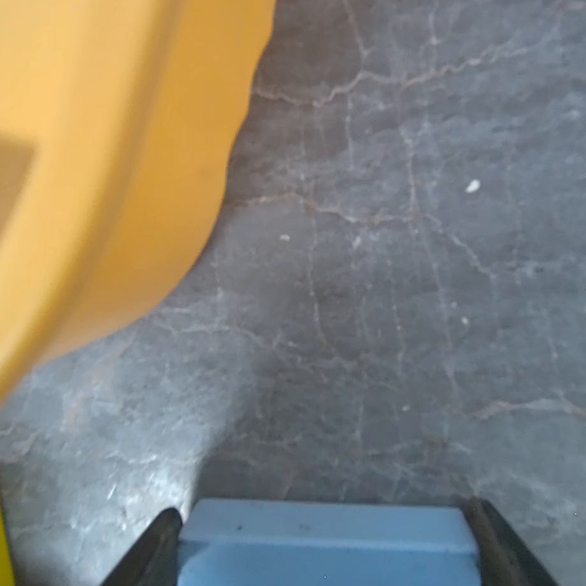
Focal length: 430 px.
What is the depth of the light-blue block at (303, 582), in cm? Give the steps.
Physical size ≈ 5.7 cm
Edges: (177, 582), (480, 582)
Apparent size = 480 − 177 = 303 px
Depth = focal length × physical size / apparent size = 430 × 5.7 / 303 = 8.1 cm
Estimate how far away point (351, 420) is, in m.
0.10
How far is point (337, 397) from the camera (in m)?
0.10
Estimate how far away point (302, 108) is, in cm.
9.8
